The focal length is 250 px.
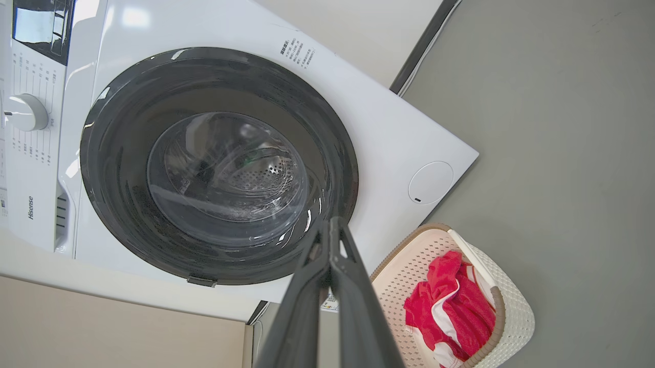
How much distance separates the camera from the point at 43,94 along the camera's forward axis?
35.6cm

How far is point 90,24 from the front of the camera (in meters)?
0.322

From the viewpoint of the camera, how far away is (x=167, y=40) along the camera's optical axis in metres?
0.335

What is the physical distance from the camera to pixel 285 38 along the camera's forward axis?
35.6cm

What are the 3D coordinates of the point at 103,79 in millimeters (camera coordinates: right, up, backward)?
(-321, 152, -351)

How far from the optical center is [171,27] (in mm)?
331

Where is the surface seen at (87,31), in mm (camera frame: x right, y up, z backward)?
(-324, 209, -325)

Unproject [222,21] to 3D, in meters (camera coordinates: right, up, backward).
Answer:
(-0.141, 0.221, -0.336)

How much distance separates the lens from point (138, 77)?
34.0cm

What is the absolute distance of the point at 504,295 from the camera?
30.9 centimetres

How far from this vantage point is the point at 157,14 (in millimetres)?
323

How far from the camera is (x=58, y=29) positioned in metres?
0.321
